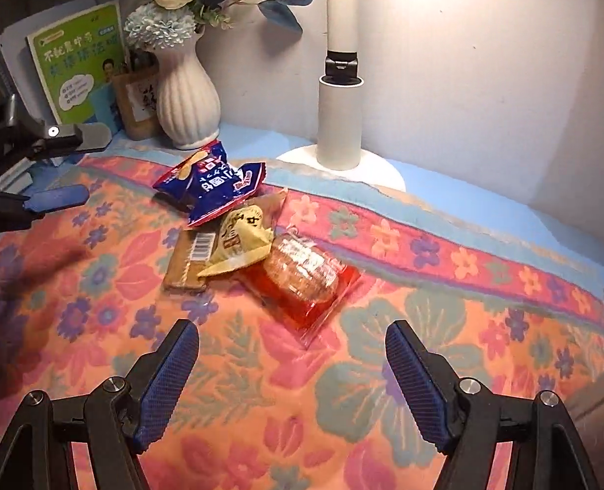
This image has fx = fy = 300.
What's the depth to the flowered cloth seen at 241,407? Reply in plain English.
172 mm from the camera.
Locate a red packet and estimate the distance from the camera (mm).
302,282, 211 mm
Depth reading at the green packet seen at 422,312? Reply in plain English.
The camera can't see the green packet from here.
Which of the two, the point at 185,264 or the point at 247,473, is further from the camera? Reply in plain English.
The point at 185,264, it's more distant.
